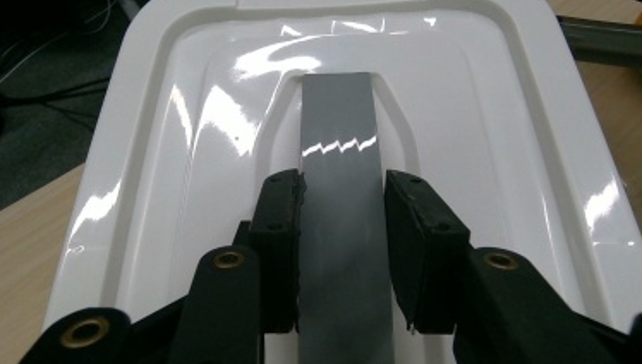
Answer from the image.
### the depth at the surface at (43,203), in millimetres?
It's roughly 371 millimetres from the lens.

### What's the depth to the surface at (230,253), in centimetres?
It's 7.2 centimetres away.

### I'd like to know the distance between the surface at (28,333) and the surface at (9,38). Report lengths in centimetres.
The distance is about 195.2 centimetres.

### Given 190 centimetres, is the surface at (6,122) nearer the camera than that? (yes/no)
yes

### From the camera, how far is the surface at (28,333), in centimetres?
About 30.1 centimetres from the camera.

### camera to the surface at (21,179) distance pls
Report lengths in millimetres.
Estimated at 1220 millimetres.

